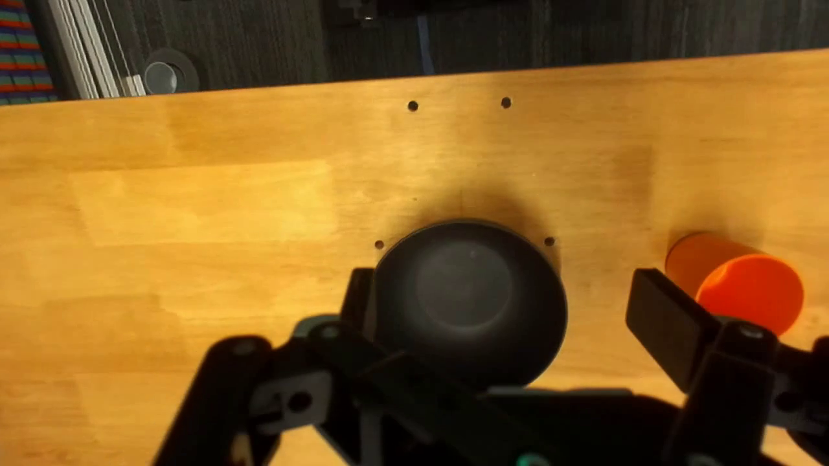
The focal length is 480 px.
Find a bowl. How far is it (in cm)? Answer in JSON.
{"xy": [463, 285], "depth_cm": 46.3}
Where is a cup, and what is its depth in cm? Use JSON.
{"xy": [751, 291], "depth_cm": 39.9}
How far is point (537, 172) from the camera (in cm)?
42.5
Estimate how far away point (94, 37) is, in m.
1.168
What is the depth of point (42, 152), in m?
0.468
